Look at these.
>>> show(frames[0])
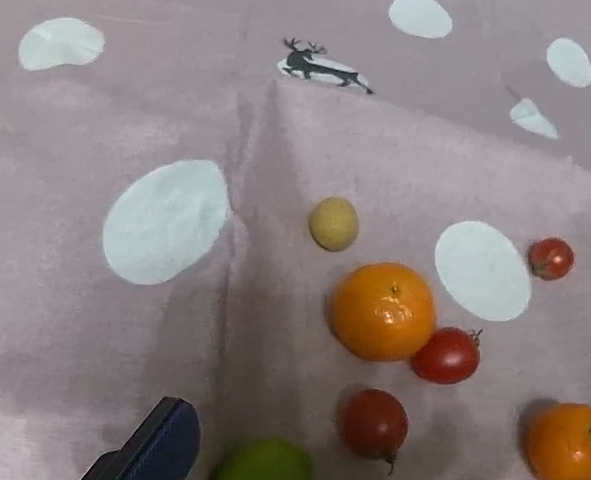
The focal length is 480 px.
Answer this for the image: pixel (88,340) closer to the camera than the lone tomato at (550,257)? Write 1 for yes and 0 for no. 1
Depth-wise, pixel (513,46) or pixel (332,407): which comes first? pixel (332,407)
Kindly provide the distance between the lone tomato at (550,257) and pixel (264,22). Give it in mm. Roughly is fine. 302
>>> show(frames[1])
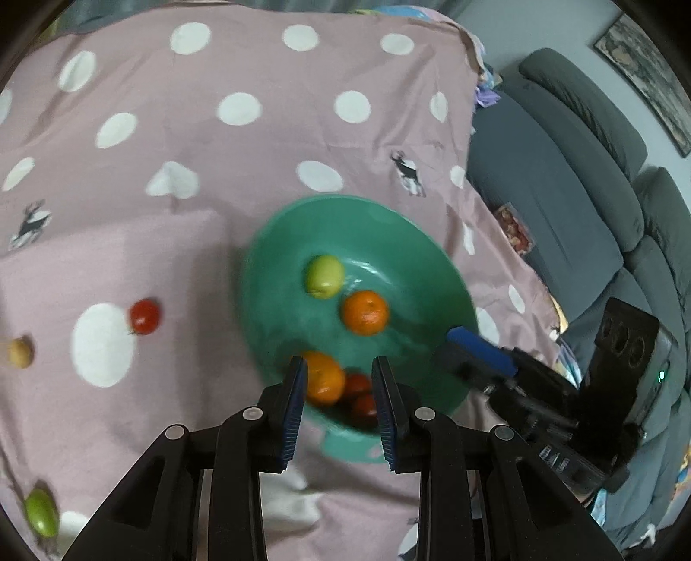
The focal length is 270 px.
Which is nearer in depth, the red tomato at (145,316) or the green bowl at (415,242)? red tomato
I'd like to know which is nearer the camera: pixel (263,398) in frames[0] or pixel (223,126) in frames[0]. pixel (263,398) in frames[0]
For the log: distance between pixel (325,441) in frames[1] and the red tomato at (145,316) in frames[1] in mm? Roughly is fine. 159
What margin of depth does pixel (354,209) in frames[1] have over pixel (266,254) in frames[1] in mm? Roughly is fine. 44
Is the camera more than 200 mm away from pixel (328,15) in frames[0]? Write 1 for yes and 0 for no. 1
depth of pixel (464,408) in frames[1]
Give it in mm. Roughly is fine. 273
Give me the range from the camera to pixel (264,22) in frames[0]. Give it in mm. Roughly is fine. 389
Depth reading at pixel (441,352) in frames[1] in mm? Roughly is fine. 145
